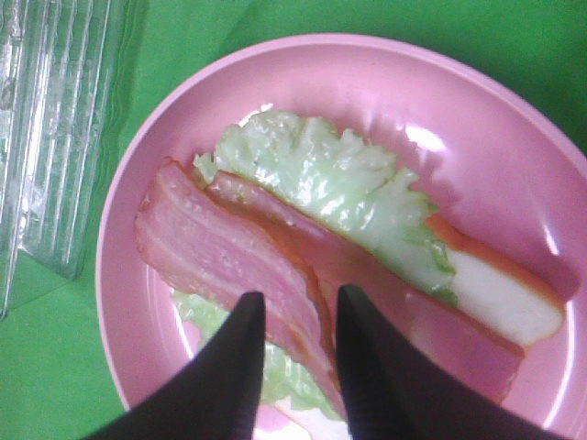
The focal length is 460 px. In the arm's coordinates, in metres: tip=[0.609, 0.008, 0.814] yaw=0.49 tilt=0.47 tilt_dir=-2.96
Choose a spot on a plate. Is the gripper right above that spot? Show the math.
Plate: at (500, 170)
Spot straight below the gripper: (341, 273)
Error right in the picture ≈ 0.044 m
Error up in the picture ≈ 0.034 m
Picture right, in the arm's axes = (cos(yaw), sin(yaw)) = (cos(0.49), sin(0.49)) = (0.882, 0.471)
Picture up, in the arm's axes = (-sin(yaw), cos(yaw)) = (-0.471, 0.882)
Move = error right × picture right + error up × picture up = 0.044 × (0.882, 0.471) + 0.034 × (-0.471, 0.882) = (0.023, 0.051) m
Goal = tip + move = (0.609, 0.008) + (0.023, 0.051) = (0.632, 0.059) m
Length of the move = √(0.023² + 0.051²) = 0.056 m
Lined up (within 0.02 m)? 0.056 ≥ 0.02, so no
